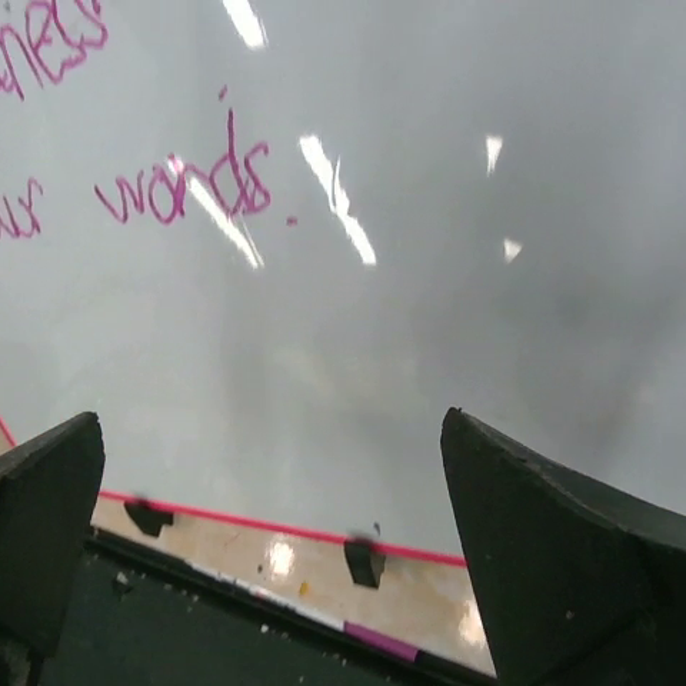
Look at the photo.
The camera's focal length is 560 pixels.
Q1. Compared with the jaws, is the writing seen at <52, 42> on the left or the right?
A1. Left.

Q2. After going 8.6 centimetres forward, am I still short of the writing seen at <52, 42>? (Y/N)
A2. Y.

